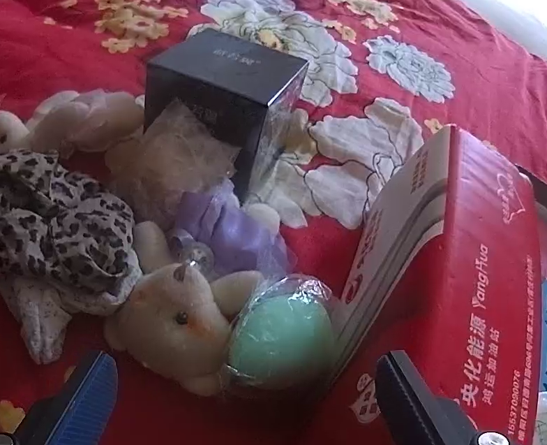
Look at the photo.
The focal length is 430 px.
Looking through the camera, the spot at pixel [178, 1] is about 37.4 centimeters away.
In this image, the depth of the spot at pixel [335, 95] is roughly 33.8 centimeters.
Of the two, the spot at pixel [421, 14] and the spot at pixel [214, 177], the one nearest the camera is the spot at pixel [214, 177].
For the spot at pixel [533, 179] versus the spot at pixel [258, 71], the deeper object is the spot at pixel [533, 179].
